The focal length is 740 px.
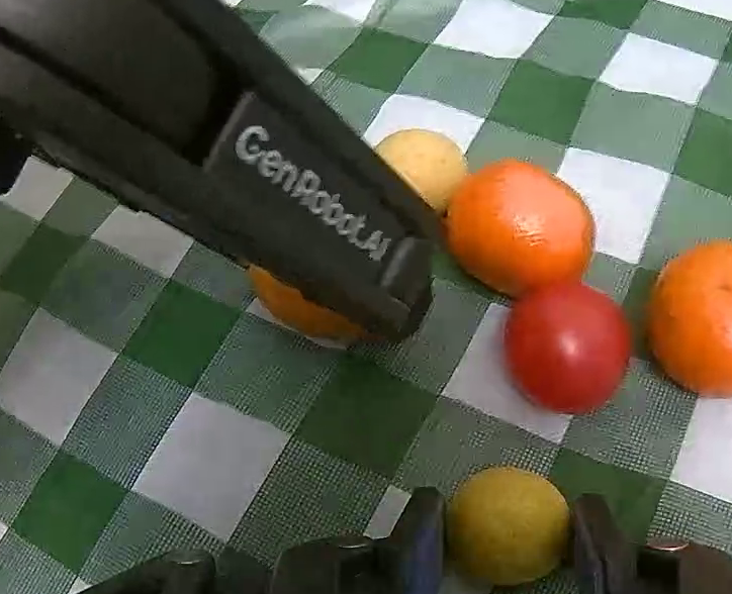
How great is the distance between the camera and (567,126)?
226mm

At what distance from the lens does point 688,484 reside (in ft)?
0.538

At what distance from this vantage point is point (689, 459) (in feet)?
0.549

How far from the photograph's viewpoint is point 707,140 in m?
0.212

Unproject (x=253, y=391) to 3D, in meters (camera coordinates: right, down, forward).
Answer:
(-0.030, 0.024, 0.197)

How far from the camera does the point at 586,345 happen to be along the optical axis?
17.0cm

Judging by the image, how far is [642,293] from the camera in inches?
7.60

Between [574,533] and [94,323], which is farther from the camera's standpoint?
[94,323]

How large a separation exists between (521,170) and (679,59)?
0.304 ft

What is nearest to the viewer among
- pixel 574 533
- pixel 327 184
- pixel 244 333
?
pixel 327 184

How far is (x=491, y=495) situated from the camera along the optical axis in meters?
0.139

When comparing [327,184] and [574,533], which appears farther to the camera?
[574,533]

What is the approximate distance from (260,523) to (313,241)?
10.5 centimetres

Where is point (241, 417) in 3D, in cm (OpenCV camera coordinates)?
(-3.3, 3.1, 19.4)

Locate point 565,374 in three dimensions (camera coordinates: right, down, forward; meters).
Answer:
(0.046, 0.018, 0.171)

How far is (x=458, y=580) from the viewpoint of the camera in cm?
16.0

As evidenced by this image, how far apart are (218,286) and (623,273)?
0.373ft

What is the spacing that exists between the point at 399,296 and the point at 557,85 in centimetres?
15.3

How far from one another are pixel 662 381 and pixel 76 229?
185 mm

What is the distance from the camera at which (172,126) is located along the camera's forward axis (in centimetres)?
7.2

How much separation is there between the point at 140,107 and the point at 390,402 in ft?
0.434

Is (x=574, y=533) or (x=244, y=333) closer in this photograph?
(x=574, y=533)

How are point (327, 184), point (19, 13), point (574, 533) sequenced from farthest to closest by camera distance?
point (574, 533) → point (327, 184) → point (19, 13)
